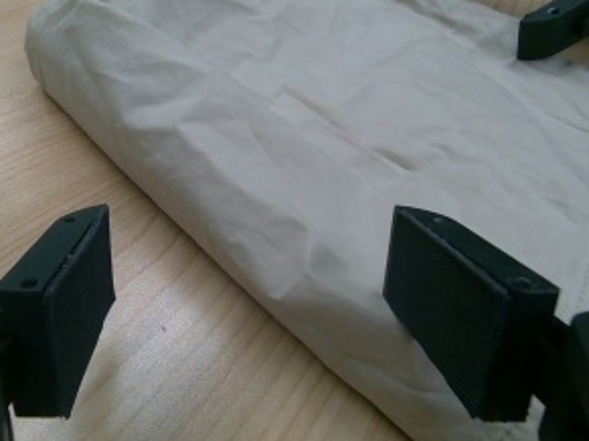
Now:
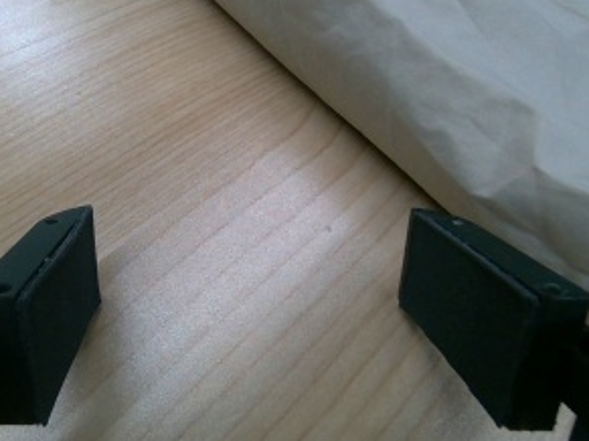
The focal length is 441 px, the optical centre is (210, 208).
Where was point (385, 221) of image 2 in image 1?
[212, 319]
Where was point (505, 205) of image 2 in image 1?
[291, 305]
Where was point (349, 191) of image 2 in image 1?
[181, 292]
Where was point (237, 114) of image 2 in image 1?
hidden
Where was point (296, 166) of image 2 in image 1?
[135, 272]
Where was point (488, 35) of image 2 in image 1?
[276, 163]
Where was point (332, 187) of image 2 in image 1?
[167, 289]
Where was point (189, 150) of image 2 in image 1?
hidden
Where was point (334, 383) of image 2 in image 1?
out of view
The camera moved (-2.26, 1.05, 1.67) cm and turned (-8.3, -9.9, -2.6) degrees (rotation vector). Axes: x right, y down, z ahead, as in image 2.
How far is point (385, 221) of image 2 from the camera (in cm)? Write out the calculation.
In image 1: (212, 319)
Lens distortion: small
With the camera's turn undone = (212, 319) rotated by (8.3, 9.9, 2.6) degrees = (285, 256)
Shift in x = 285 - 385 = -100 px
Pixels from centre = 285 - 210 = 75 px
Depth = (focal length · move right - pixels from centre · move ahead) / shift = (441 · (-2.26) - 75 · 1.67) / (-100) = (-996.66 - 125.25) / (-100) = -1121.91 / (-100) = 11.2 cm
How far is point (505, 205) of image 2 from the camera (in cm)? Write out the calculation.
In image 1: (291, 305)
Lens distortion: small
With the camera's turn undone = (291, 305) rotated by (8.3, 9.9, 2.6) degrees = (367, 248)
Shift in x = 367 - 505 = -138 px
Pixels from centre = 367 - 210 = 157 px
Depth = (focal length · move right - pixels from centre · move ahead) / shift = (441 · (-2.26) - 157 · 1.67) / (-138) = (-996.66 - 262.19) / (-138) = -1258.85 / (-138) = 9.1 cm
